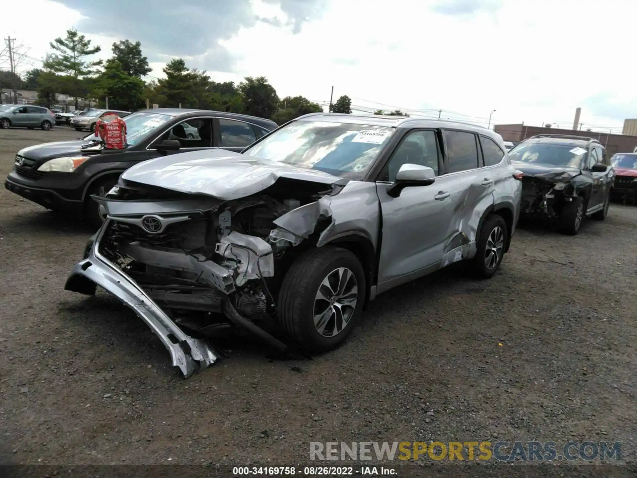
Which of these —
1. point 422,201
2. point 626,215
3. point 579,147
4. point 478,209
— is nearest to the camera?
point 422,201

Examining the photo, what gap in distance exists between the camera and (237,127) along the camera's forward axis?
7.41 m

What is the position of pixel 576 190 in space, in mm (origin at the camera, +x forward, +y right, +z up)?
(8562, 4606, 874)

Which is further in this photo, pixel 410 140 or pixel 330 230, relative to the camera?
pixel 410 140

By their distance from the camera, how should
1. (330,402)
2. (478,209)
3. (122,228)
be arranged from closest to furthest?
(330,402) → (122,228) → (478,209)

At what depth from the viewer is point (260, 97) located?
178 ft

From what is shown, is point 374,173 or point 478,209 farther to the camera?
point 478,209

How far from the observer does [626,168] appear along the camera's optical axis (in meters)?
14.5

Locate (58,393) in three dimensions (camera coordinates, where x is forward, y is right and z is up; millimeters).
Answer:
(2889, -1566, -930)

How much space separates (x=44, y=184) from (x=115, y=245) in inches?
123

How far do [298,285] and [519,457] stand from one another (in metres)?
1.66

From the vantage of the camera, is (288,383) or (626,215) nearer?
(288,383)

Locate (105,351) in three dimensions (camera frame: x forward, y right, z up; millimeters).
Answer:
(3387, -1503, -795)

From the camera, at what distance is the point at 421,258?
14.5 feet

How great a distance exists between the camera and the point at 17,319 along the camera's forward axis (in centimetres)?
379

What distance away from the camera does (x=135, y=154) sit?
21.3 ft

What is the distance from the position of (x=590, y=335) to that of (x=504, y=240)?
170 cm

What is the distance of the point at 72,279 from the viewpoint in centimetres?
372

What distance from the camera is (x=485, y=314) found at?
472cm

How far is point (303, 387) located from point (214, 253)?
1073mm

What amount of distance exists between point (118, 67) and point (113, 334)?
57.7 meters

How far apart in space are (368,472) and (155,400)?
133 cm

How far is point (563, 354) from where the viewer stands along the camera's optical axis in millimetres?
3939
